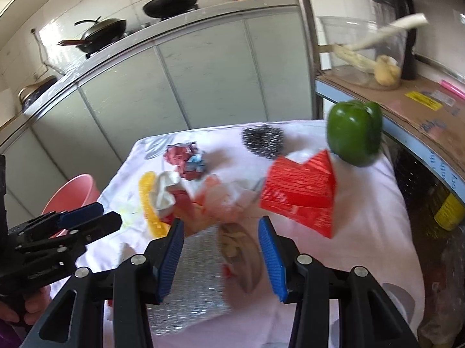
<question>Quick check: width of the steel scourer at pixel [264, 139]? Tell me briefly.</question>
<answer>About 2.7 inches, judging by the image.</answer>
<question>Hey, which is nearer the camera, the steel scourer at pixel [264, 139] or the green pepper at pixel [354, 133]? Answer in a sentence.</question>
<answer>The green pepper is closer.</answer>
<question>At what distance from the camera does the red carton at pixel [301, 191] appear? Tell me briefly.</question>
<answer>Close to 6.4 inches.</answer>
